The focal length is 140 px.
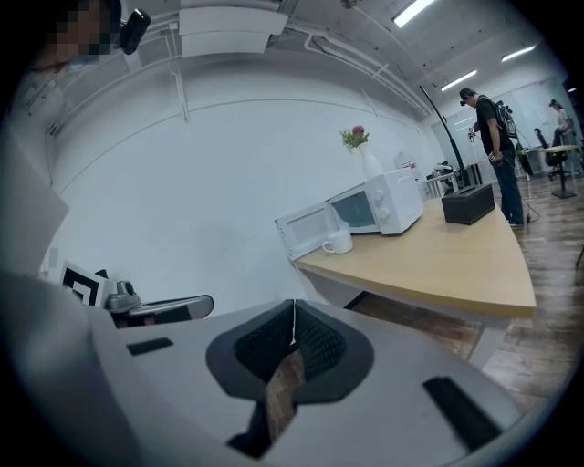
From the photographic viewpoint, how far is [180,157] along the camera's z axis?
72.5 cm

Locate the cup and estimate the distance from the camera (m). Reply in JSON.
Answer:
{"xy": [338, 242], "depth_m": 0.578}

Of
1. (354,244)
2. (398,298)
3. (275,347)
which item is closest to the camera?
(275,347)

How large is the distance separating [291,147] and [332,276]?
41.75 inches

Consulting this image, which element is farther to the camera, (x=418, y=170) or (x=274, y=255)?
(x=418, y=170)

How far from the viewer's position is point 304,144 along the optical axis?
43.51 inches

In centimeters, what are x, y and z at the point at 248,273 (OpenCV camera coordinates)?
(-31.0, 26.8, 85.8)

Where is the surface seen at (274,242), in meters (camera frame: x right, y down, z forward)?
(-0.149, 0.067, 0.939)

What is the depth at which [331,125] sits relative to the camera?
4.178 feet

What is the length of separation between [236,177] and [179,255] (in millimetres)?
638

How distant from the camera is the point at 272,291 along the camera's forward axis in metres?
0.91

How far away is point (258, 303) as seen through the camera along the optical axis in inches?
33.99

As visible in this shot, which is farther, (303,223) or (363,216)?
(303,223)

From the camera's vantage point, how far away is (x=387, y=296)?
29.7cm

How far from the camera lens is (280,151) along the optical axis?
101.2cm

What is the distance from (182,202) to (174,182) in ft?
0.52

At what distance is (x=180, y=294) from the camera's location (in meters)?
0.68

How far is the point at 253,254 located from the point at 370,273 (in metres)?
0.72
